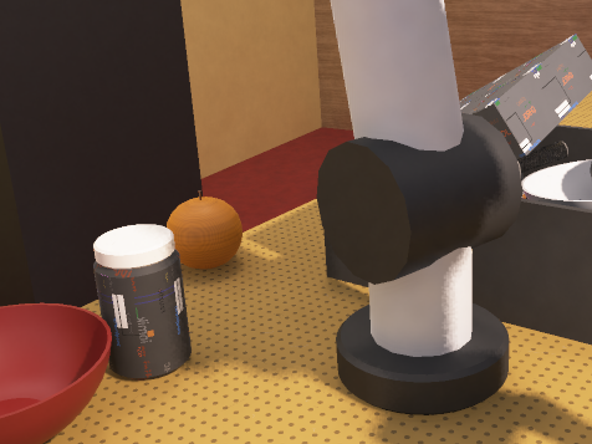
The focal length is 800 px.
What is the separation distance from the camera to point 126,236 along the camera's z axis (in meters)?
0.672

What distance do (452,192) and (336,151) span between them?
9.0cm

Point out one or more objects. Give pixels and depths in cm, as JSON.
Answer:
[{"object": "jar", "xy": [142, 301], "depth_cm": 65.2}]

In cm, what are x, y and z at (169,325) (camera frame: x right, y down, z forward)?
(-10.3, 8.5, 67.1)

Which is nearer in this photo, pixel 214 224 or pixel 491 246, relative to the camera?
pixel 491 246

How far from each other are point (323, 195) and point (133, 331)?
7.58 inches

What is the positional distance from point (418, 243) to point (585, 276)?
0.641ft

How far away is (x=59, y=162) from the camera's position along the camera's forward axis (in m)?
2.595

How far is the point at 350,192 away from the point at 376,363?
13.4 cm

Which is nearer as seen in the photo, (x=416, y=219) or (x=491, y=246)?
(x=416, y=219)

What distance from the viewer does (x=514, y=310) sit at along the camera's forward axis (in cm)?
71.4

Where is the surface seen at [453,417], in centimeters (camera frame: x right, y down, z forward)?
(11.8, 14.6, 59.8)

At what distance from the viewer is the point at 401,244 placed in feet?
1.808

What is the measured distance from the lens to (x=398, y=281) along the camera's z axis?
599mm

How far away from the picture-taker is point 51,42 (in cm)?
249.5

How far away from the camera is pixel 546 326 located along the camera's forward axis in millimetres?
699

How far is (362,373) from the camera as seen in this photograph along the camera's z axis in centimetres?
61.3
